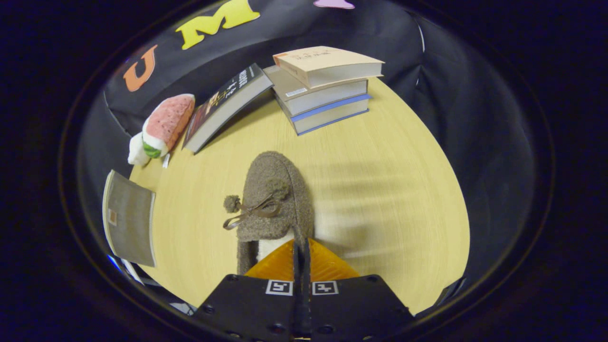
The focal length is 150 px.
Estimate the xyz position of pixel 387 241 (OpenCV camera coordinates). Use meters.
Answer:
(0.108, 0.107, 0.170)

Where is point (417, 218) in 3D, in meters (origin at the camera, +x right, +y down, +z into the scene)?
(0.162, 0.078, 0.175)

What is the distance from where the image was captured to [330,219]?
199mm

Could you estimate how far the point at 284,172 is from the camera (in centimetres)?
18.5

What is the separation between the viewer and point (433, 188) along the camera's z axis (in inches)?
7.51

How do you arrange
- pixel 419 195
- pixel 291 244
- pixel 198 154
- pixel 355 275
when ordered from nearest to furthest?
pixel 355 275
pixel 291 244
pixel 419 195
pixel 198 154

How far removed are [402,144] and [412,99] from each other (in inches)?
25.01

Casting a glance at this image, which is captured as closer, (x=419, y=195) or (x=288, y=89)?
(x=419, y=195)

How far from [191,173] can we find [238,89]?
245 millimetres

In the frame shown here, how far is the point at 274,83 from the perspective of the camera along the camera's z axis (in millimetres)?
249

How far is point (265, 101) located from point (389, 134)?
1.082 ft

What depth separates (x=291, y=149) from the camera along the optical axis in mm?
267

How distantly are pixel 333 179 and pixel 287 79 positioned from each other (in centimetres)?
23.8

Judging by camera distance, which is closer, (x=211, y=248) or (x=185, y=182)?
(x=211, y=248)

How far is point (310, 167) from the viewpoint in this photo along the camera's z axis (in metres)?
0.243

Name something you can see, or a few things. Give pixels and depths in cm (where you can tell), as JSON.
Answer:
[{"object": "small tag", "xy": [113, 217]}, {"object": "dark book", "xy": [223, 107], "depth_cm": 24.7}, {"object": "brown fuzzy shoe", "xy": [273, 199]}, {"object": "wooden table", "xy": [380, 190], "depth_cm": 20.9}]

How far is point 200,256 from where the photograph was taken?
0.609ft

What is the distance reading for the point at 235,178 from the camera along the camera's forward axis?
0.855ft
